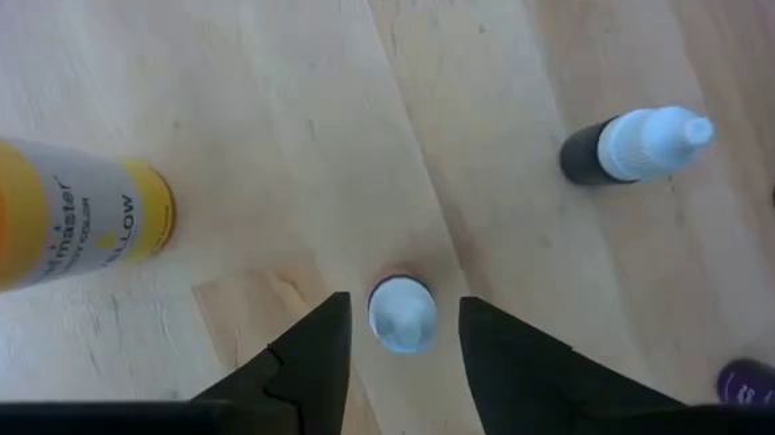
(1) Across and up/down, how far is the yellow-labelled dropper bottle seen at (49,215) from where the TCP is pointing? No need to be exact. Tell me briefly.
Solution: 7 cm to the left and 3 cm up.
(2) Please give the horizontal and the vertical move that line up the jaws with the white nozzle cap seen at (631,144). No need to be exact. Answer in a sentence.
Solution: You'd go 5 cm to the right and 4 cm up.
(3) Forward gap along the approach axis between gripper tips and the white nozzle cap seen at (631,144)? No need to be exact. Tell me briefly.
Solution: Estimated 1 cm.
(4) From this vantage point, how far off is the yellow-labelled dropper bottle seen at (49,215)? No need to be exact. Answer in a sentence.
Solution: Its depth is about 9 cm.
